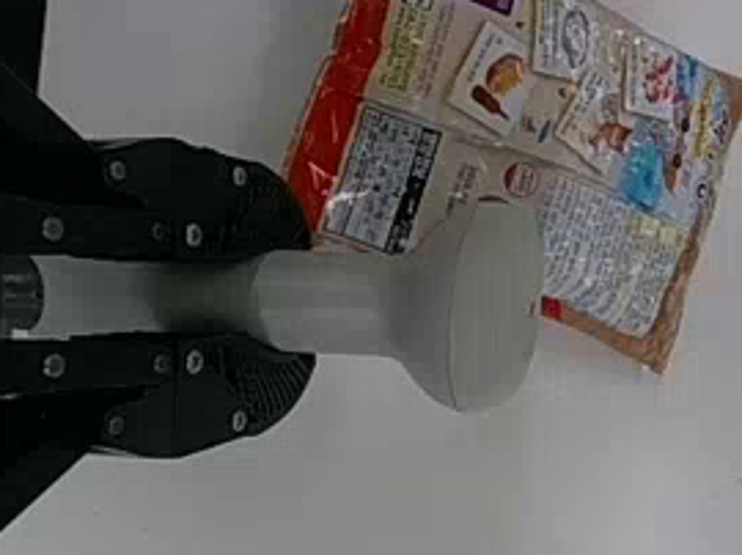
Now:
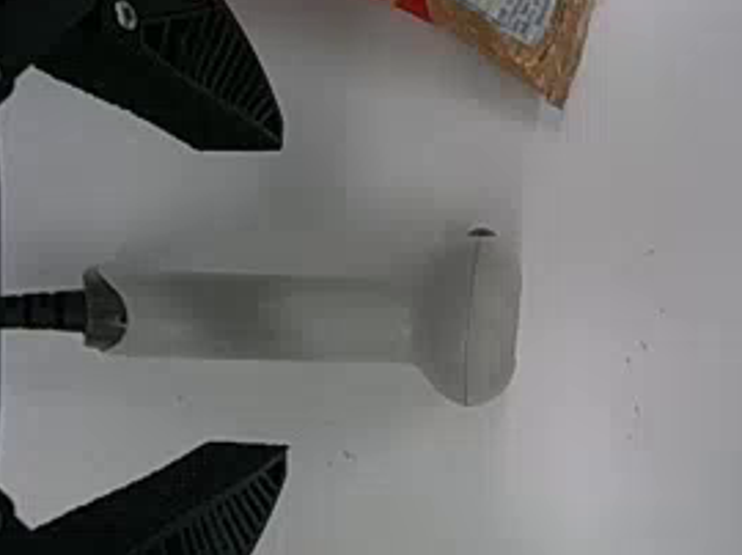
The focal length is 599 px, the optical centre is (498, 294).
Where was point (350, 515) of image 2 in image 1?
out of view
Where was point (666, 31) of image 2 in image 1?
out of view
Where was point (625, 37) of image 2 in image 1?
[712, 304]
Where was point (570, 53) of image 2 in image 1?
[670, 336]
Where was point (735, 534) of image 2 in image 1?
out of view
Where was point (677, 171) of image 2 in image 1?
out of view
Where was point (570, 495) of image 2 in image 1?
out of view
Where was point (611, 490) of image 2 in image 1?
out of view
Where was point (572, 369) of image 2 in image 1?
out of view
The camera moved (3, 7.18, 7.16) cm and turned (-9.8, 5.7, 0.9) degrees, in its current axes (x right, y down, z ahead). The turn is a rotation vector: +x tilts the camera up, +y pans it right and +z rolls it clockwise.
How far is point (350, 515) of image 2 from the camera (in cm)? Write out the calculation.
Same point in image 1: out of view, so can't triangulate
Depth by eye ≈ 27.0 cm
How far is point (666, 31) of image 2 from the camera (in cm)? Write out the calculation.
Same point in image 1: out of view, so can't triangulate
Depth by eye ≈ 31.4 cm
